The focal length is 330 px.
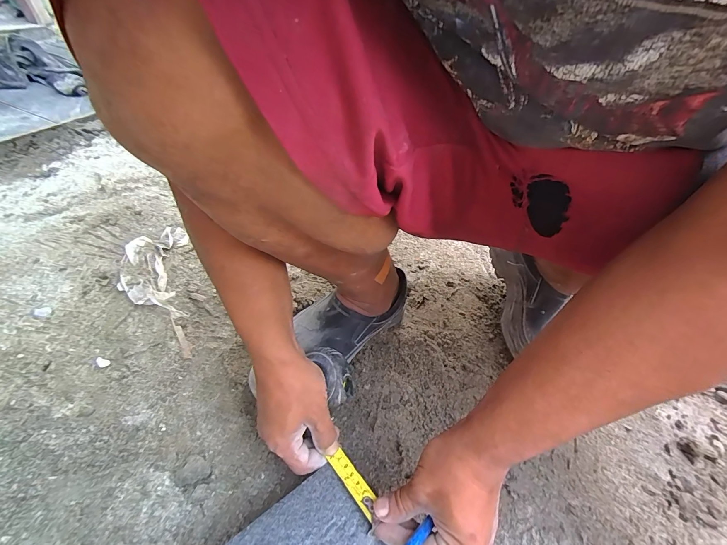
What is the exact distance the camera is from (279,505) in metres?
0.311

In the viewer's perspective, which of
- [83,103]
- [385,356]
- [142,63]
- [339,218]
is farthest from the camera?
[83,103]

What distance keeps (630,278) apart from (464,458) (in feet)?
0.581

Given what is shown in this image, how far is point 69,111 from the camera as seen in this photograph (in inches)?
32.29

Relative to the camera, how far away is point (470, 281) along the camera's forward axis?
64.8 cm

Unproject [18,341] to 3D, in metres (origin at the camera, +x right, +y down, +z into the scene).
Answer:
(-0.447, 0.090, 0.429)

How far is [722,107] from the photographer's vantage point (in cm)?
14.8

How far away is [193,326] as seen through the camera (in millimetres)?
492

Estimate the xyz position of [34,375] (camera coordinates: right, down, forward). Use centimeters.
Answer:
(-41.1, 12.9, 41.4)

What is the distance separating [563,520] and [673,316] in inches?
13.65

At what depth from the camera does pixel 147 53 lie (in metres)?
0.120

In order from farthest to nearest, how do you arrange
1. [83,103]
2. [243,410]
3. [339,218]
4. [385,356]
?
[83,103], [385,356], [243,410], [339,218]

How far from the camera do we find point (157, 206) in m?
0.623

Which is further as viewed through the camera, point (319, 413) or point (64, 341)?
point (64, 341)

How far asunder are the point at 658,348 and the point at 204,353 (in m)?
0.485

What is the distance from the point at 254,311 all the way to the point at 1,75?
1.193 metres

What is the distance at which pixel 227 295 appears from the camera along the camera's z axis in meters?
0.317

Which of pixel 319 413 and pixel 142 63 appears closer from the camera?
pixel 142 63

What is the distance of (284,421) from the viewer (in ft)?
1.010

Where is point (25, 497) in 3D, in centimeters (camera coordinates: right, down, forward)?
(-33.6, 22.3, 32.8)

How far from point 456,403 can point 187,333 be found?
1.317 feet

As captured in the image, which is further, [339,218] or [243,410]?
[243,410]

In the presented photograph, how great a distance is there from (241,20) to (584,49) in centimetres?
13.4
